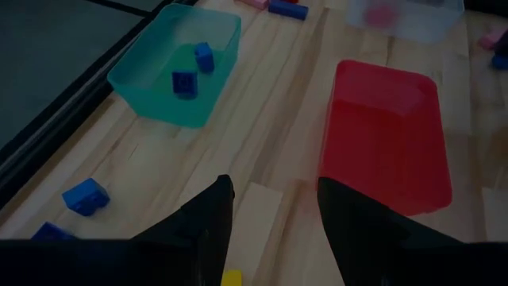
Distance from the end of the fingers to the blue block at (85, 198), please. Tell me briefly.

approx 0.251 meters

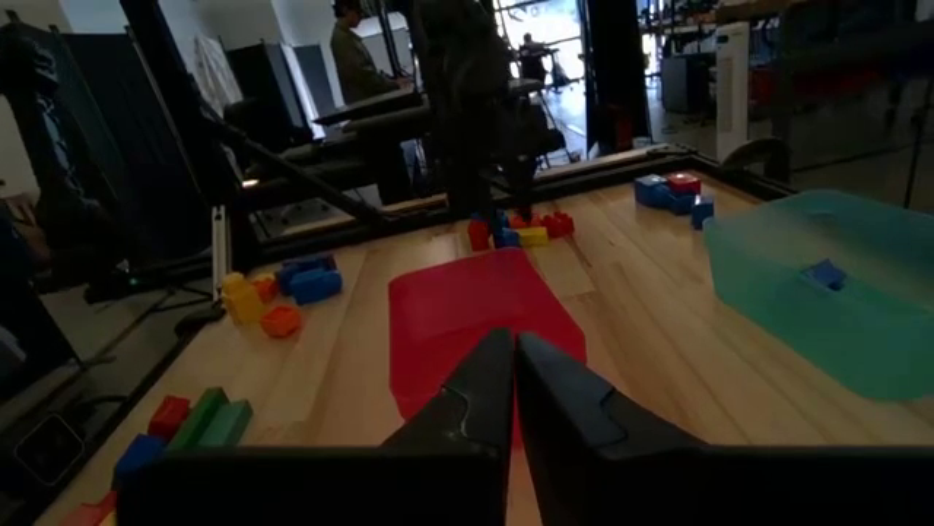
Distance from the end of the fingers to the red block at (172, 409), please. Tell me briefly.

approx 0.389 meters

